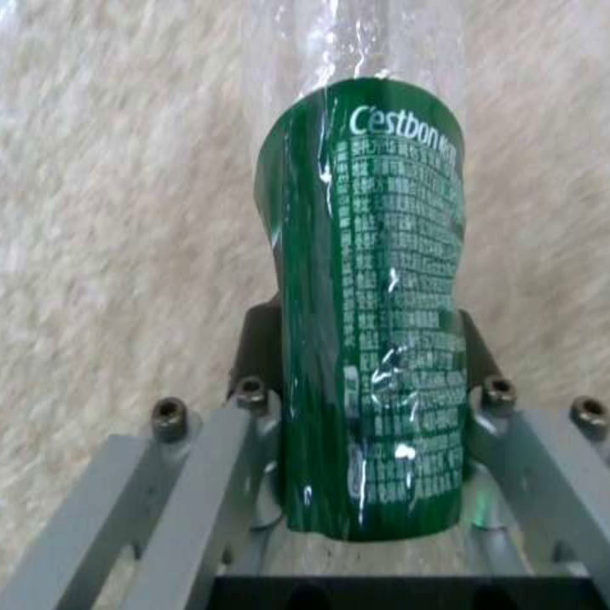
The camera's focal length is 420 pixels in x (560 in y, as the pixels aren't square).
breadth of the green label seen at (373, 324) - 0.041 metres
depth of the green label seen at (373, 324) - 0.087 metres
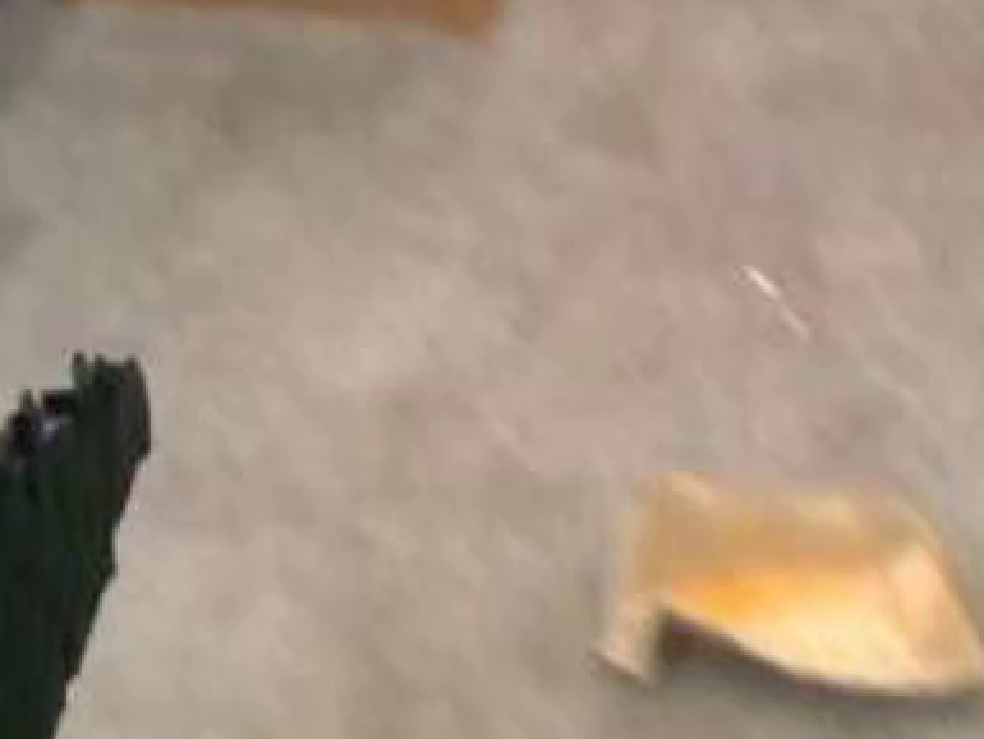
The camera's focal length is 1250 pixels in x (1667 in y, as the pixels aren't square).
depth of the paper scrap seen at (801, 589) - 0.577 metres
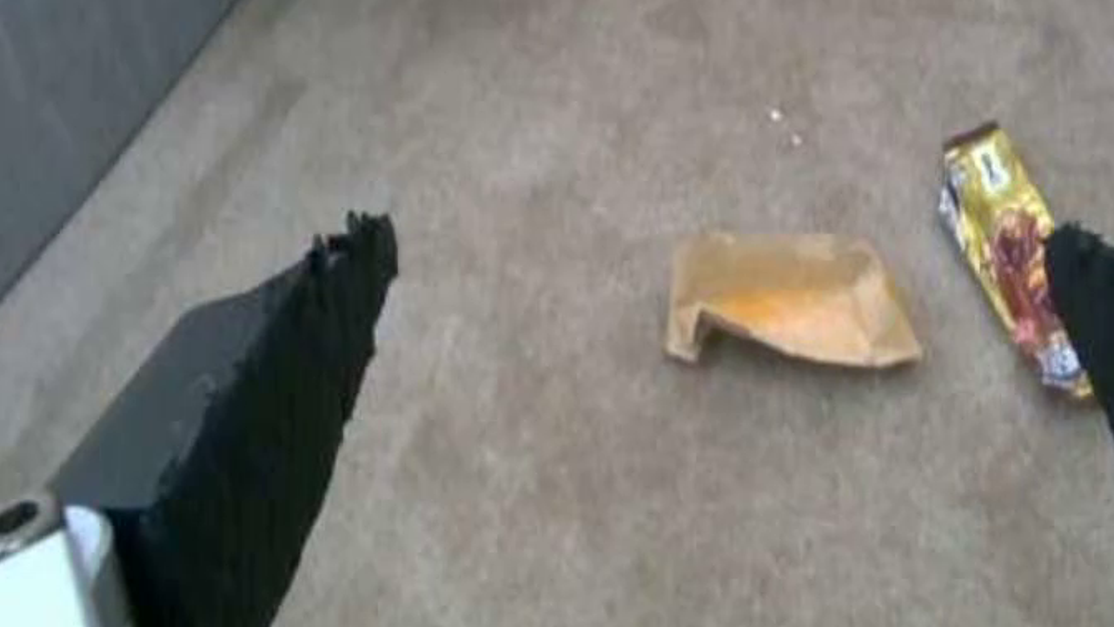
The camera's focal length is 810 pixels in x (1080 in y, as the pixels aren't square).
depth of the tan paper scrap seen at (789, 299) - 0.566 metres
